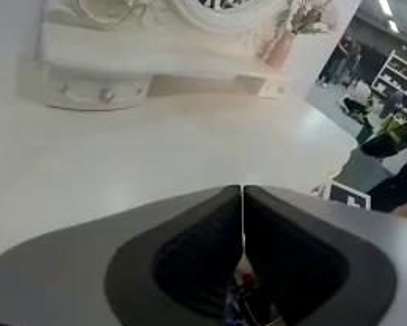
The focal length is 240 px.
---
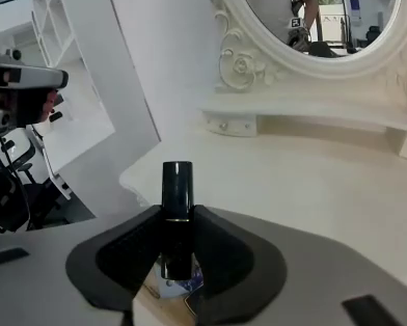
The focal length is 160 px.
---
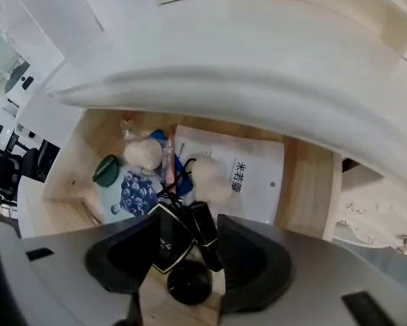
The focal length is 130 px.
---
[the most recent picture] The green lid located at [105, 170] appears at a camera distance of 16.7 centimeters.
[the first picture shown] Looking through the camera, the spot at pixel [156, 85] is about 51.4 centimeters away.
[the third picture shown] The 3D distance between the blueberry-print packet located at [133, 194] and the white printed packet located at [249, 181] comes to 15.1 centimeters.
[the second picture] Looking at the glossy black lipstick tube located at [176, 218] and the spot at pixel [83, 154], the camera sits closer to the glossy black lipstick tube located at [176, 218].
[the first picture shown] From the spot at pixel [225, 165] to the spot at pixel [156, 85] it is 24.1 centimeters.
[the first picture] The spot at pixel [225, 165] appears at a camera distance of 43.2 centimeters.
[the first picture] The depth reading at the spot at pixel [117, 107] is 40.0 centimeters.
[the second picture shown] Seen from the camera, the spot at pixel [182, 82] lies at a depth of 60.1 centimeters.
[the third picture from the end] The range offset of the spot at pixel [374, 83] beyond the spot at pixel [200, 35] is 347.8 centimeters.
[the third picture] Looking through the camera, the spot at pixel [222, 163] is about 16.3 centimeters away.
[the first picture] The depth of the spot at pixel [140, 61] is 37.8 centimeters.
